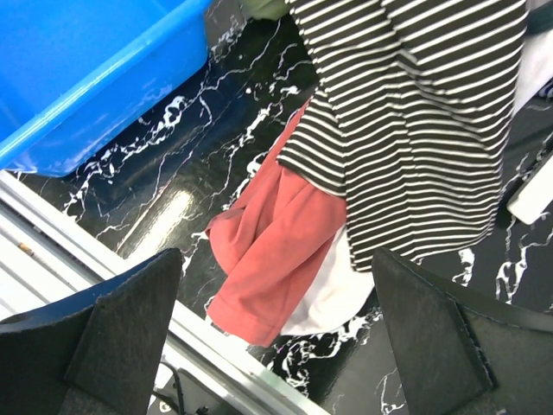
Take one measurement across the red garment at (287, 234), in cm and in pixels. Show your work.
Actual size ≈ 11.9 cm
Edge pixels: (237, 201), (323, 258)
Size in pixels = √((323 − 237)² + (258 − 201)²) = 103 px
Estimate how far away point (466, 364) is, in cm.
7.6
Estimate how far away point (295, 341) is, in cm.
37.5
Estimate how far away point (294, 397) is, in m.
0.366
